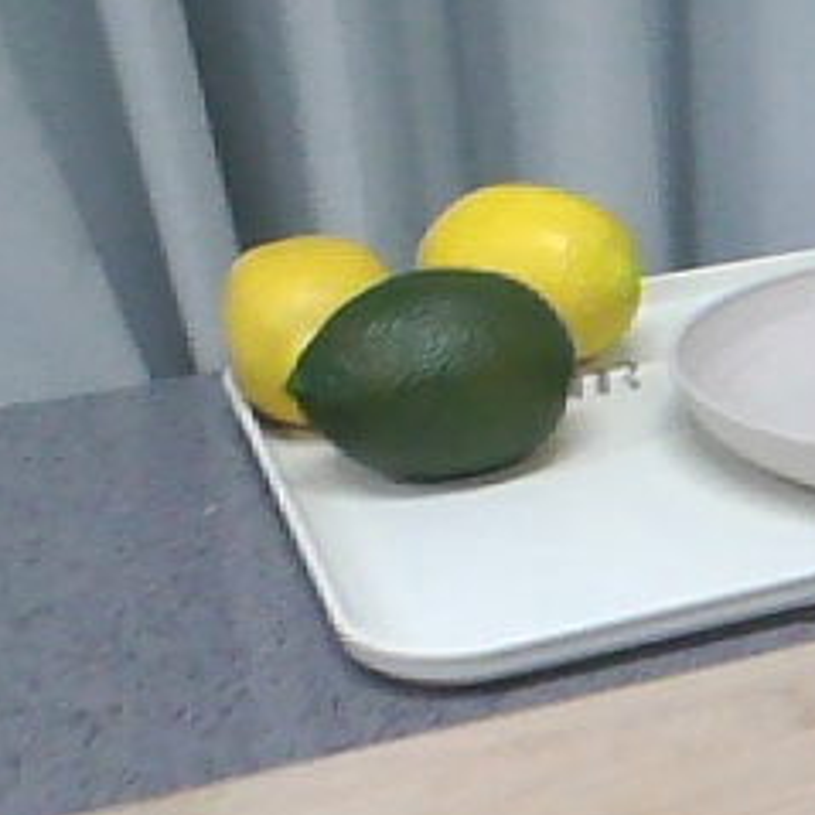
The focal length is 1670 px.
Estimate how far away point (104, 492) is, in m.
0.538
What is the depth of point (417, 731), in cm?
39.6
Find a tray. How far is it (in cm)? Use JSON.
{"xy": [635, 537], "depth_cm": 48.0}
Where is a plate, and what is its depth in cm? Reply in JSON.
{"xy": [813, 373], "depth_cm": 59.1}
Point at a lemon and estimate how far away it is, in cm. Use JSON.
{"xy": [554, 240], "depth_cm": 57.2}
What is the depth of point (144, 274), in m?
0.638
